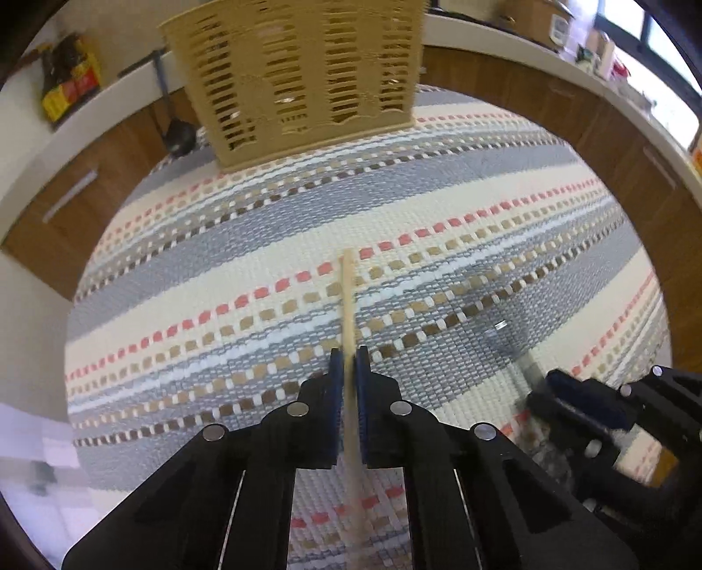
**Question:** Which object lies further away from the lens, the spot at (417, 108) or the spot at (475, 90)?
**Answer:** The spot at (475, 90)

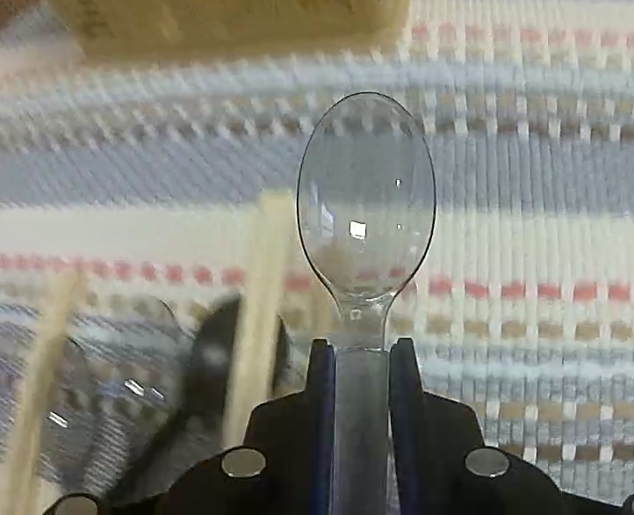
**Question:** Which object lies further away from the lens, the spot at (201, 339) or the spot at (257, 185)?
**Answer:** The spot at (257, 185)

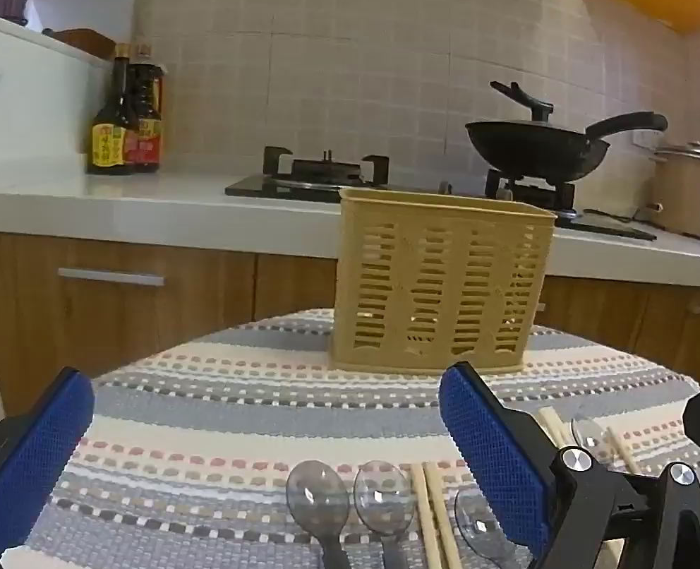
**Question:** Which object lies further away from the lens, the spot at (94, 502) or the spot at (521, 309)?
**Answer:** The spot at (521, 309)

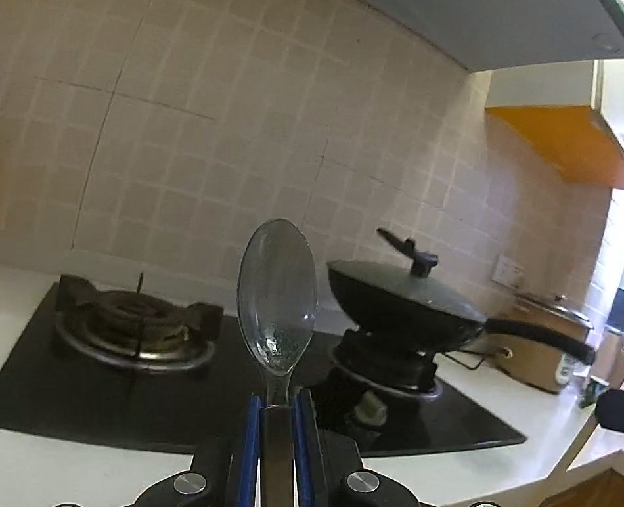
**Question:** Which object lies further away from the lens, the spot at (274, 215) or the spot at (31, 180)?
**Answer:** The spot at (274, 215)

